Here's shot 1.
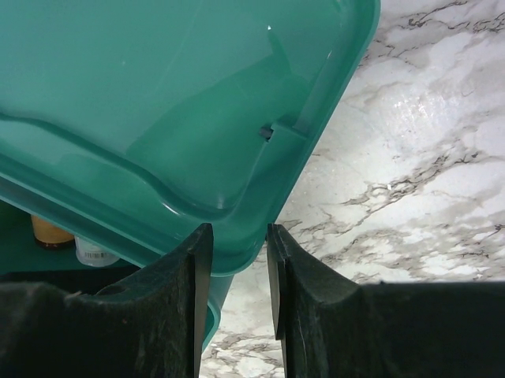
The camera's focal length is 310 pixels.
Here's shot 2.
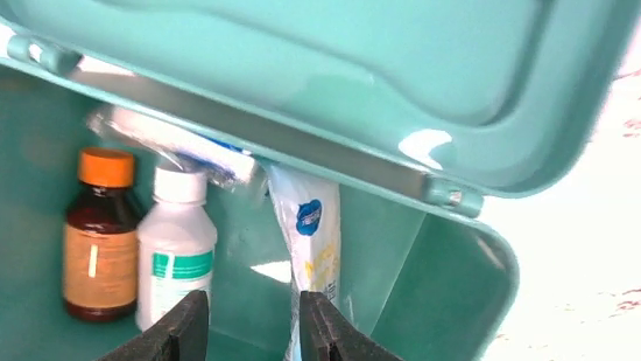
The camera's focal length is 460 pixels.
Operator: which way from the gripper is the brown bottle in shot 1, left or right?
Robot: left
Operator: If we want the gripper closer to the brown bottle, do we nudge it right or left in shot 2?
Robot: left
